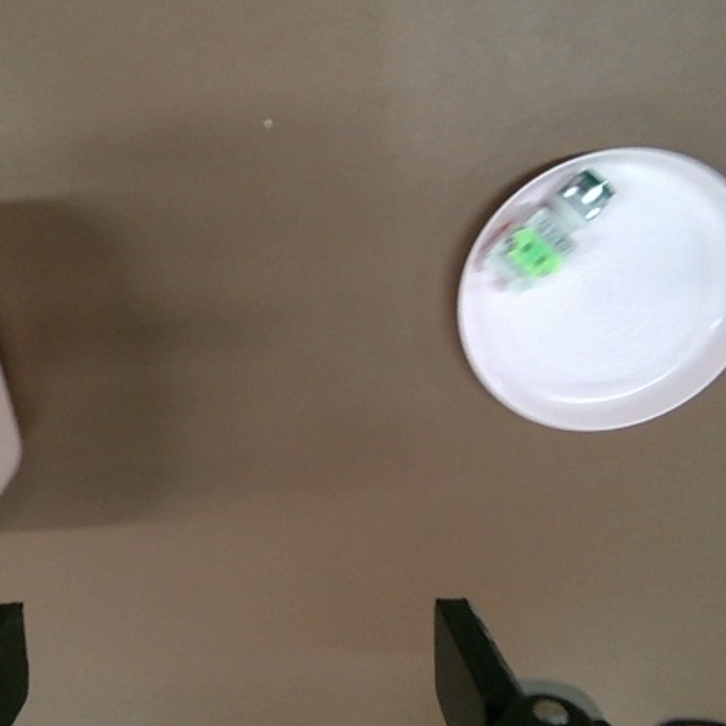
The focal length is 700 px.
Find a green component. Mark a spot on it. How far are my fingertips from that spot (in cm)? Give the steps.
Where the fingertips would meet: pixel (230, 613), depth ≈ 16.4 cm
Green component: pixel (533, 255), depth ≈ 42.1 cm
Forward = object depth - fingertip depth = 42.1 - 16.4 = 25.7 cm
Right of the fingertips ≈ 16.7 cm
Down from the fingertips ≈ -12.4 cm
Straight-line distance = sqrt(forward^2 + right^2 + down^2) = sqrt(25.7^2 + 16.7^2 + (-12.4)^2) = 33.1 cm
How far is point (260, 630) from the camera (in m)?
0.577
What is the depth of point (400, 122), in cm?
43.1
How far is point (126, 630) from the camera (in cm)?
59.1
